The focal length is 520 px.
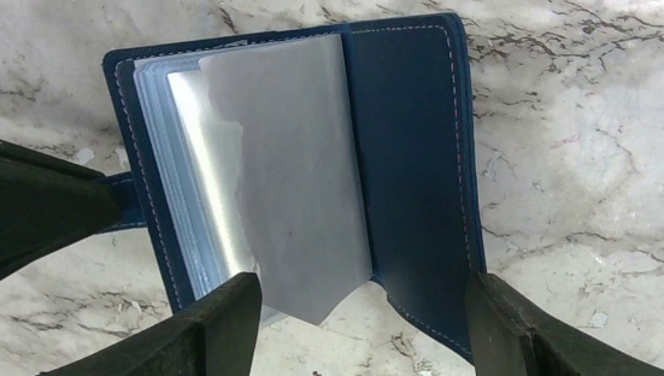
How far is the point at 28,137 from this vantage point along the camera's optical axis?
24.9 centimetres

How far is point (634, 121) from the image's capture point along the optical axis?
175 millimetres

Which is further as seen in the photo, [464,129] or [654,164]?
[654,164]

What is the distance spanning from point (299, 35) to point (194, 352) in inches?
5.12

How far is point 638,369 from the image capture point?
0.07m

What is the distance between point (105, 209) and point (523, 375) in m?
0.14

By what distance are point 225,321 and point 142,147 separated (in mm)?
82

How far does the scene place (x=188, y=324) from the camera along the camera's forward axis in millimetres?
105

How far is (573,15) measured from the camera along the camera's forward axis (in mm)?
171

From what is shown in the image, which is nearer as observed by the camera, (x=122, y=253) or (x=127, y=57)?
(x=127, y=57)

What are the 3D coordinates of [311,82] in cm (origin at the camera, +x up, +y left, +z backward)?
(3.5, 0.6, -17.9)

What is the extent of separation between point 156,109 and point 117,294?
13.1 cm

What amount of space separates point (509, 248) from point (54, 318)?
9.19 inches

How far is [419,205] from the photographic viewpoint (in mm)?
166

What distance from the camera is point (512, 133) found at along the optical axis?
0.19 metres

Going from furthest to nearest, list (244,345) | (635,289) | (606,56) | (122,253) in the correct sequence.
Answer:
1. (122,253)
2. (635,289)
3. (606,56)
4. (244,345)

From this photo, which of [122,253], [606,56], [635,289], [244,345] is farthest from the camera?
[122,253]

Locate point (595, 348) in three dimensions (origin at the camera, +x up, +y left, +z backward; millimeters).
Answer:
(-28, -47, -86)

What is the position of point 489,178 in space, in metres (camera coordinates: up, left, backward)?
(0.003, -0.061, -0.197)

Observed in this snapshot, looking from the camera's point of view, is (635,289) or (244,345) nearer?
(244,345)

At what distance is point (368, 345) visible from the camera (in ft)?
0.78

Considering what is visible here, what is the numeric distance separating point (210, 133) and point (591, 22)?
130 mm

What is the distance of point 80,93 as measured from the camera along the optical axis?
0.23 meters
